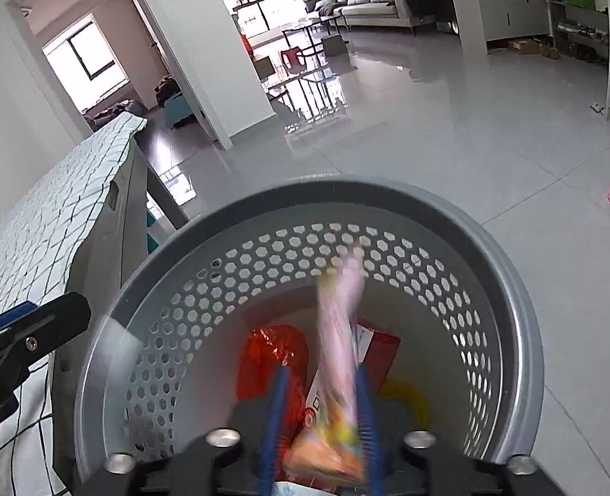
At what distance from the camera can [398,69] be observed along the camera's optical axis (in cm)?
255.5

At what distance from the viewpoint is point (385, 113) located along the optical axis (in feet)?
6.426

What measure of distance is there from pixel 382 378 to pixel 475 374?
11.6 cm

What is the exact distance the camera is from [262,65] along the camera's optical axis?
3080 millimetres

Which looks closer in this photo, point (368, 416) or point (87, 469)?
point (368, 416)

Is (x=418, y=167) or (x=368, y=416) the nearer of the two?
(x=368, y=416)

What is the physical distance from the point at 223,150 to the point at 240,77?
0.547m

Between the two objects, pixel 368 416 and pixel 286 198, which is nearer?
pixel 368 416

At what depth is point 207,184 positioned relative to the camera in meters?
2.013

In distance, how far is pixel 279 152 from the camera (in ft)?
6.476

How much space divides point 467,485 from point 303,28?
18.302ft

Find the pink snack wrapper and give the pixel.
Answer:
[341,319]

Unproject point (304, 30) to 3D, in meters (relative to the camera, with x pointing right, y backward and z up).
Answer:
(-0.049, -4.637, 3.536)

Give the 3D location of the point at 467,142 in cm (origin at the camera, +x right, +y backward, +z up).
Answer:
(79.2, -149.1, 55.4)

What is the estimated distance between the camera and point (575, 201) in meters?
1.024

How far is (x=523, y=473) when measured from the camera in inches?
2.08

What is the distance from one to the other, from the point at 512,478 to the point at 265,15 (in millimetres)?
6791

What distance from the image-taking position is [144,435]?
7.68 inches
